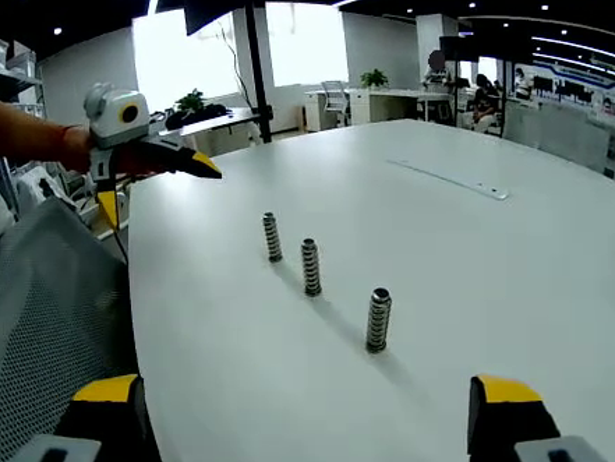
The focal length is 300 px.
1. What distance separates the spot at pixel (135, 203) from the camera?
61.4 cm
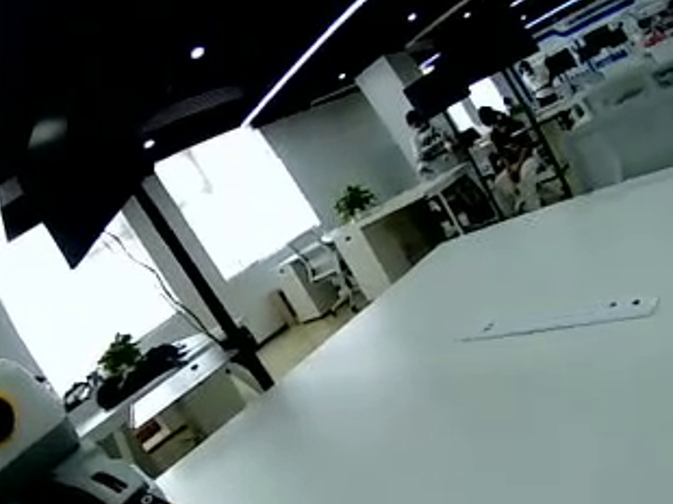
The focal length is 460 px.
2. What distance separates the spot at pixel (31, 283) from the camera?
391.4 cm
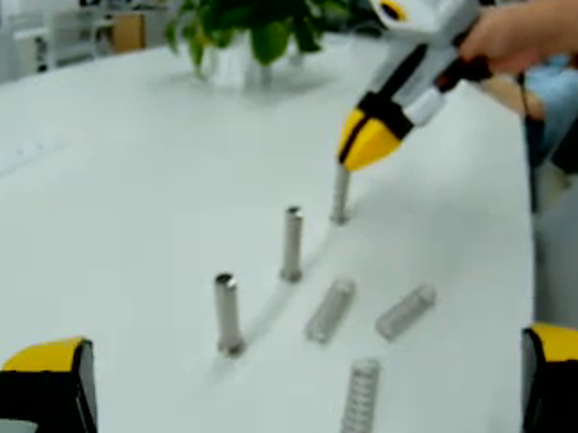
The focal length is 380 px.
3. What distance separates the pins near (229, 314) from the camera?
20.4 cm
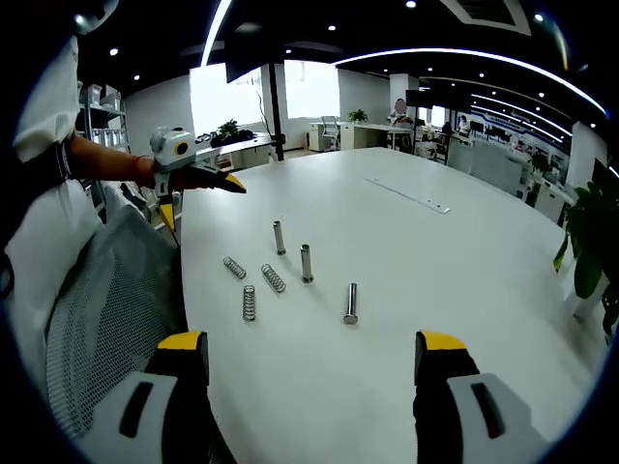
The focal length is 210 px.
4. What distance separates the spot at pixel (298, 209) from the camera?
48.0 cm
